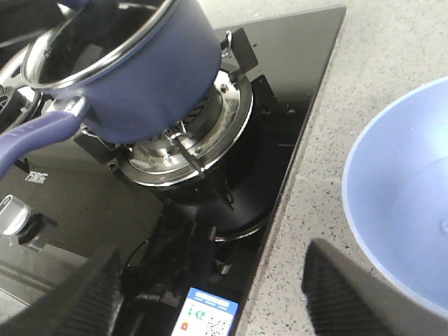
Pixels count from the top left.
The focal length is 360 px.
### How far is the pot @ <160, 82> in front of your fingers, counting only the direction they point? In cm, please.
20.0cm

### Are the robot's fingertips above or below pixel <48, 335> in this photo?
above

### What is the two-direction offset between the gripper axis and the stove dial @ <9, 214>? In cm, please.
24.3cm left, then 13.3cm down

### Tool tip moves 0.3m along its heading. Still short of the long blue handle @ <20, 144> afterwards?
no

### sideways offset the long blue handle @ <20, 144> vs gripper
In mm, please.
135mm left

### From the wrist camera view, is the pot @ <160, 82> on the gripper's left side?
yes

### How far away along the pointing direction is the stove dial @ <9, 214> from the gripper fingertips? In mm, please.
296mm

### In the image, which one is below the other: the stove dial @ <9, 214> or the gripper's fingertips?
the gripper's fingertips

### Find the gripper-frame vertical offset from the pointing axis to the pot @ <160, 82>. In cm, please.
3.4cm up

